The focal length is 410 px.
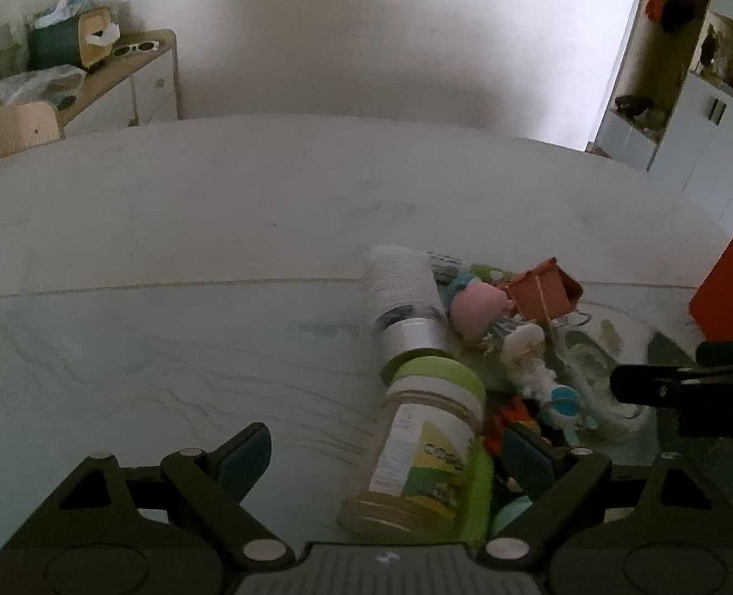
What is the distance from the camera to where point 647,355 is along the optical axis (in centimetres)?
24.6

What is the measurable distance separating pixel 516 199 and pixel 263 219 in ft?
0.765

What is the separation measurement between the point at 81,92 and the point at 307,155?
48.3 centimetres

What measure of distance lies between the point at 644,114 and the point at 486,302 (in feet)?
9.358

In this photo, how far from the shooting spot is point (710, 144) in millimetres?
1541

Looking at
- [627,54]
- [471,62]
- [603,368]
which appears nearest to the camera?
[603,368]

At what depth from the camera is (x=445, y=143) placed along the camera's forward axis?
0.441 metres

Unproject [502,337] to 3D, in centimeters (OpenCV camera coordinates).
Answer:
(7.1, 2.0, 20.9)

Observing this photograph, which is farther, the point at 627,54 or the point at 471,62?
the point at 627,54

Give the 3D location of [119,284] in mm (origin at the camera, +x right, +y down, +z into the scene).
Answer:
(-166, -12, 243)

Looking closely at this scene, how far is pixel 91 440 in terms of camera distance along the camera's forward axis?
0.166 m

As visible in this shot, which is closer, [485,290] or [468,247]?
[485,290]

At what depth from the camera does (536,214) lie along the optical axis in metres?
0.356

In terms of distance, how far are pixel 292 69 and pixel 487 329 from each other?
3.236ft

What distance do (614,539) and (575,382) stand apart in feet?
0.565

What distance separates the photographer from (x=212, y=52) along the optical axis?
2.872ft

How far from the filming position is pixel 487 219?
33.7cm

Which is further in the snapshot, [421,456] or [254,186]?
[254,186]

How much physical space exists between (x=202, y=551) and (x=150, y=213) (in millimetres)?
307

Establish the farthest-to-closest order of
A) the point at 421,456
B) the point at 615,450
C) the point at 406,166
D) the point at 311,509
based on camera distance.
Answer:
1. the point at 406,166
2. the point at 615,450
3. the point at 311,509
4. the point at 421,456

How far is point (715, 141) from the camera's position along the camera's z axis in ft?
4.917

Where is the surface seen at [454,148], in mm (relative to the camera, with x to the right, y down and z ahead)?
(96, -168, 435)

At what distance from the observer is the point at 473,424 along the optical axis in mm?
156
